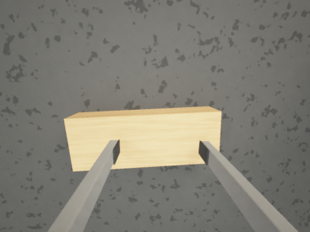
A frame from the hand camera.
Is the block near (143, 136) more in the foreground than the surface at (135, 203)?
yep
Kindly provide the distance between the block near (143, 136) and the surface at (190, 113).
about 49mm
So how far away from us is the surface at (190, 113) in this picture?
about 140mm
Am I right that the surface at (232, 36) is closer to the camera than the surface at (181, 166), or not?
yep
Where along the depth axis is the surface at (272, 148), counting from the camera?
about 185mm
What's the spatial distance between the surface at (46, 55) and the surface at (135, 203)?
about 194mm
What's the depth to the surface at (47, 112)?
about 164mm
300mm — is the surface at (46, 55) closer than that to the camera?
yep
